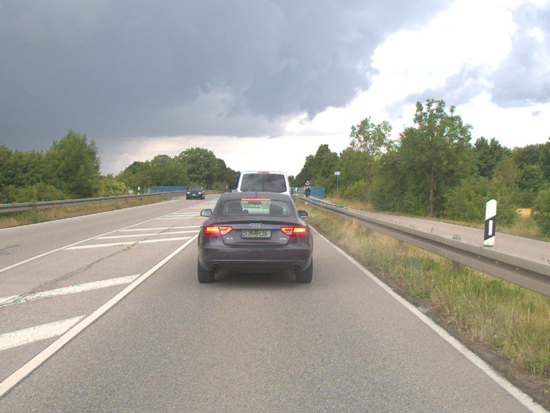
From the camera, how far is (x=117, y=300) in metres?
9.36

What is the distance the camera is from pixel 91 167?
1942 inches

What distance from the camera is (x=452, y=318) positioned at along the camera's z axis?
7.69 meters

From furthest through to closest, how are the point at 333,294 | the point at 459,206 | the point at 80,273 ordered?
the point at 459,206 → the point at 80,273 → the point at 333,294

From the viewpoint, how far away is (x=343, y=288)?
412 inches

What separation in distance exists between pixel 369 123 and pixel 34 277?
142ft

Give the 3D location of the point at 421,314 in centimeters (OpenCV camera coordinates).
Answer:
(175, 124, 824)

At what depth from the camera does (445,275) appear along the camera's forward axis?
10.0 meters

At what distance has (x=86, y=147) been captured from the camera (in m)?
50.3

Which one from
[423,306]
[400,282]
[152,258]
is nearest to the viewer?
[423,306]

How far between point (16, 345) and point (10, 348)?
0.12 m

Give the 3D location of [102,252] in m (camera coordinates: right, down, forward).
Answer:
(-3.97, 1.00, 16.03)

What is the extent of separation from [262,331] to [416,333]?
162 cm

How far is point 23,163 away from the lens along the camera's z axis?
4644 cm

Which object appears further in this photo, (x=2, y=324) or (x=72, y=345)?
(x=2, y=324)

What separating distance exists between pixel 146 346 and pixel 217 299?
2.73 m

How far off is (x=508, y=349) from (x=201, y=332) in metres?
3.13

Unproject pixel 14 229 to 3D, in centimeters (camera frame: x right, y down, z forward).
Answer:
(-870, 75, 2334)

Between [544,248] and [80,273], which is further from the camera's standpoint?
[544,248]

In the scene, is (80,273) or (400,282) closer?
(400,282)

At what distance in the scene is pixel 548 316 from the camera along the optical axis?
6829 mm

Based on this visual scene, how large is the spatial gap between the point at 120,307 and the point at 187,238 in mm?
11414

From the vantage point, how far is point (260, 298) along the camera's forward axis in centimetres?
946
